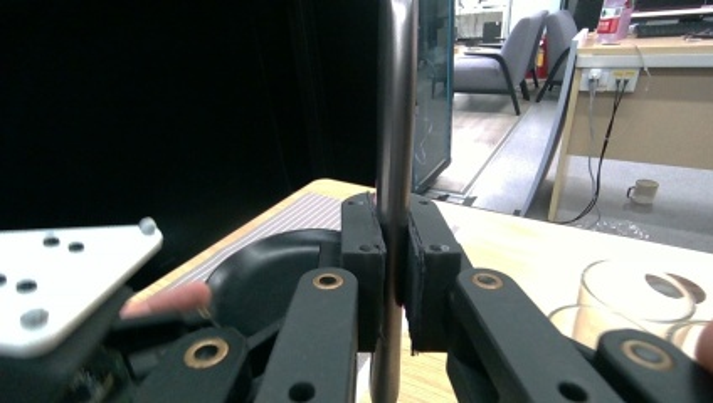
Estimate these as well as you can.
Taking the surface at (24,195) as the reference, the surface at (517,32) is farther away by 2.187 meters.
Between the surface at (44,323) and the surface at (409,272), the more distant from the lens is the surface at (44,323).
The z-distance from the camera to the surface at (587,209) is 1.696 meters.
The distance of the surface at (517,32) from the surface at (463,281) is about 3.576 meters.
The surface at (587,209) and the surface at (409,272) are 1.935 meters apart.
